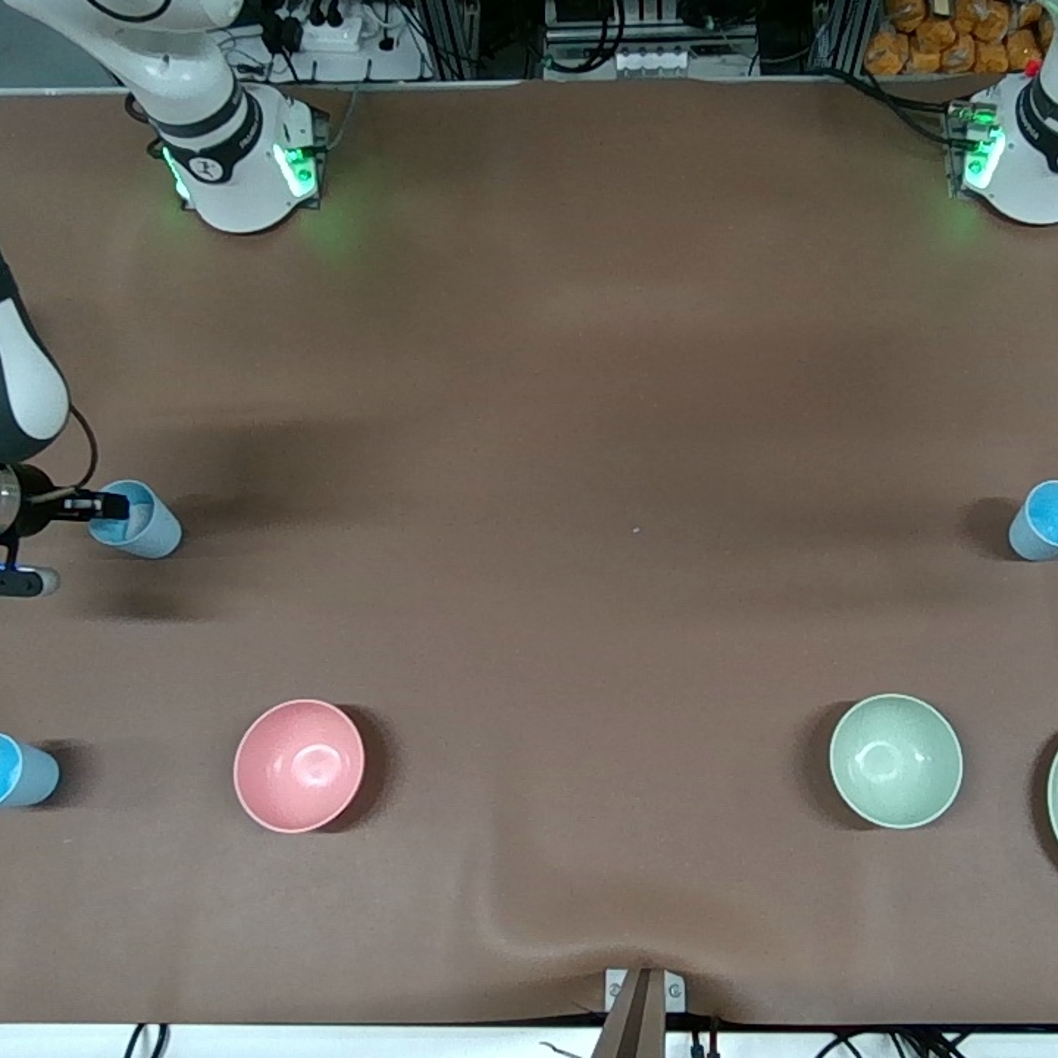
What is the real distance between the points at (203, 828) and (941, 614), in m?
0.838
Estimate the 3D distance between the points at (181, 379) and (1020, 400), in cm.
104.3
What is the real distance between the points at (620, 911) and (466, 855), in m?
0.171
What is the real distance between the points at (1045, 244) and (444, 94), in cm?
84.1
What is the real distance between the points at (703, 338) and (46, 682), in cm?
86.4
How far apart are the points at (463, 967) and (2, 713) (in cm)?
59.2
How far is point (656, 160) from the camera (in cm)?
129.2
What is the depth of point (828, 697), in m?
1.053
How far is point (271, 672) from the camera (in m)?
1.078
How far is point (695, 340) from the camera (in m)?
1.208
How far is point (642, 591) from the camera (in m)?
1.100
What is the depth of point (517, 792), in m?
1.024
